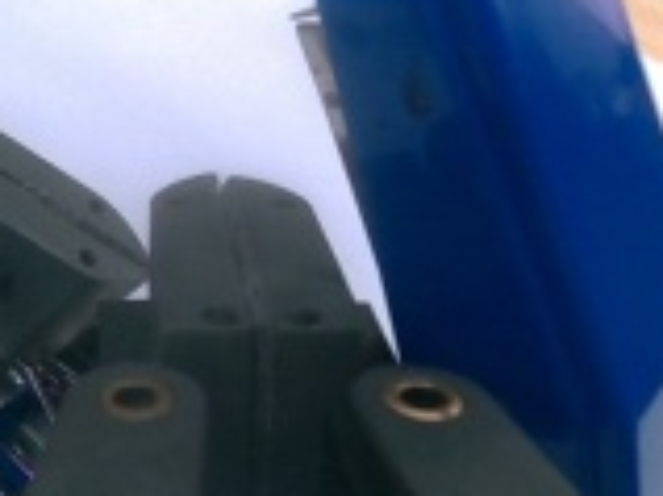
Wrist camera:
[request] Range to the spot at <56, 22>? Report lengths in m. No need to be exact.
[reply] 0.24 m
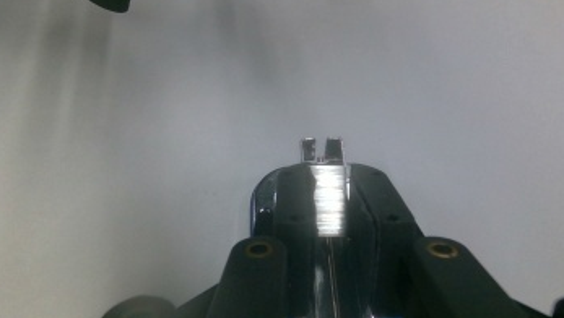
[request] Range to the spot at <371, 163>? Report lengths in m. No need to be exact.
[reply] 0.16 m
